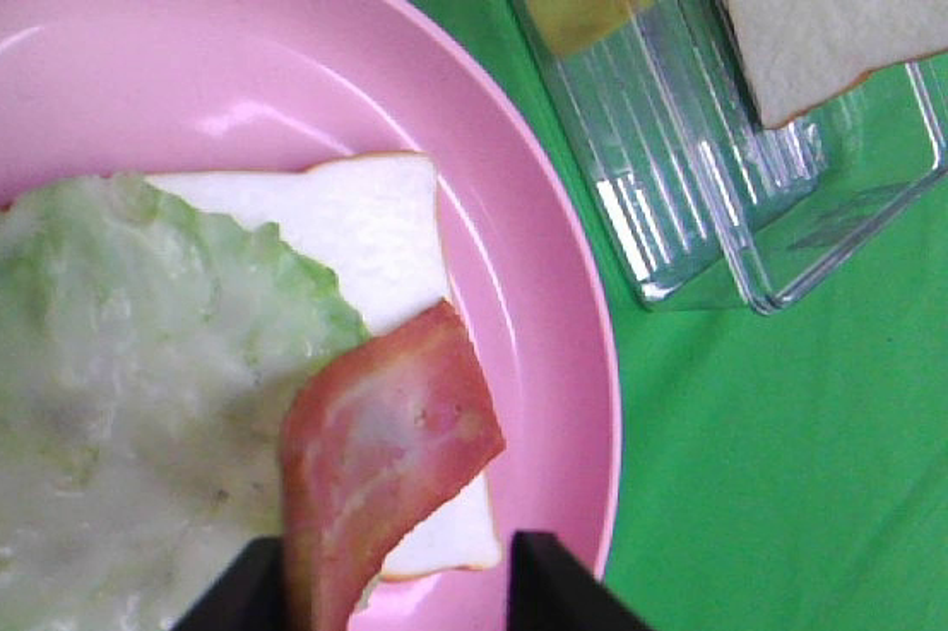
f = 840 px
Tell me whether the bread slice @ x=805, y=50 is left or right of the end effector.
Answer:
right
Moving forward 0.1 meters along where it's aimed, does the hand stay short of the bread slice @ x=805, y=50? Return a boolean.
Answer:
true
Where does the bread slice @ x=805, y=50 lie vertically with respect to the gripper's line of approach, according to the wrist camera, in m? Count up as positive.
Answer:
0.072
